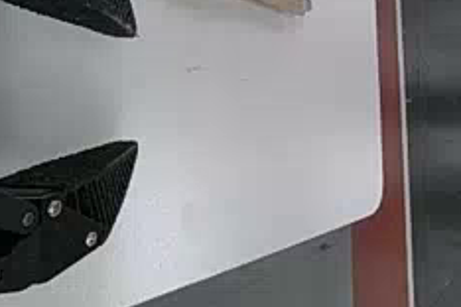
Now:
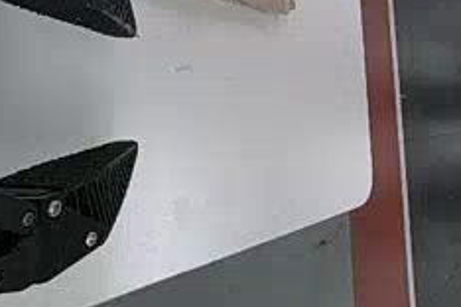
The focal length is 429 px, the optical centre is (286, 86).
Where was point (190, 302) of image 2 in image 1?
[189, 302]
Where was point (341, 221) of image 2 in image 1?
[343, 225]
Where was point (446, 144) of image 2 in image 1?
[449, 150]
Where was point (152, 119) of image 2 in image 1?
[162, 120]
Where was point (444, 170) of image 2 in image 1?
[447, 176]
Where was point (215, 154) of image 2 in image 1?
[226, 159]
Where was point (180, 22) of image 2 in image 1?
[194, 20]
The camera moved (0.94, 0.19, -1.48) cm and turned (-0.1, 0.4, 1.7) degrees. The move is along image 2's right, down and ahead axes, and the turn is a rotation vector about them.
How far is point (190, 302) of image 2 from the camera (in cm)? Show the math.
Same point in image 1: (189, 302)
Lens distortion: small
Corrected for the turn = (189, 302) rotated by (0.1, -0.4, -1.7) degrees = (192, 304)
Shift in x = 192 - 190 = 2 px, too small to triangulate
Depth ≈ 129.4 cm
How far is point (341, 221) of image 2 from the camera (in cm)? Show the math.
Same point in image 1: (343, 225)
Lens distortion: small
Corrected for the turn = (343, 225) rotated by (0.1, -0.4, -1.7) degrees = (344, 222)
Shift in x = 344 - 341 = 3 px, too small to triangulate
Depth ≈ 215.3 cm
